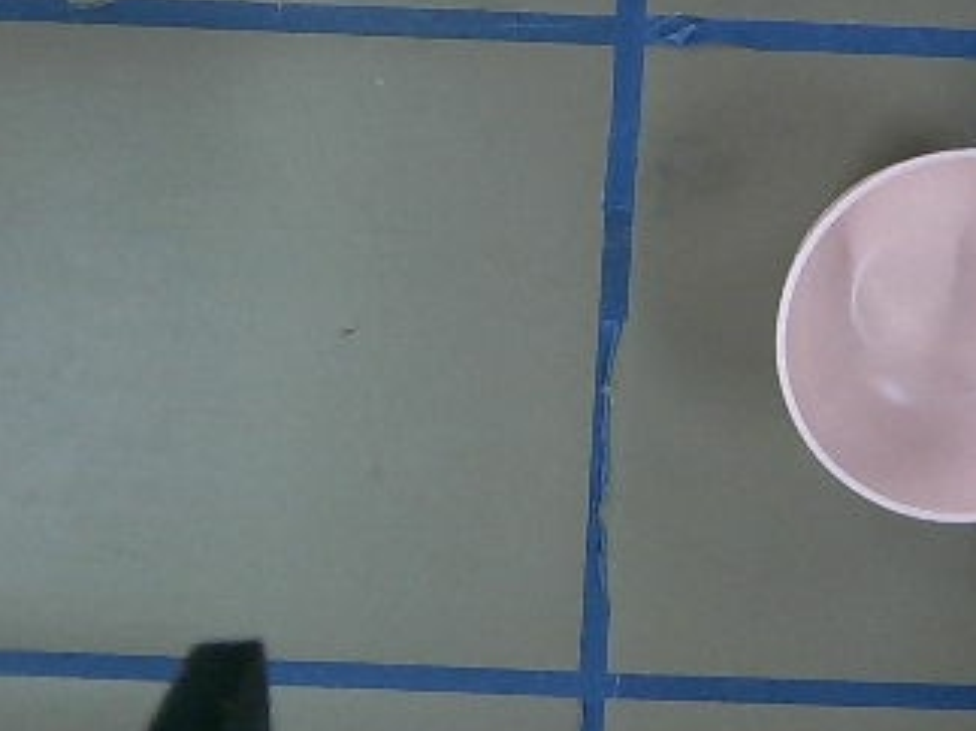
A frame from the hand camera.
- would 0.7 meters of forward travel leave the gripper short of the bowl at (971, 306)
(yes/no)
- No.
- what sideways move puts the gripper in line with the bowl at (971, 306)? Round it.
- 12 centimeters to the right.
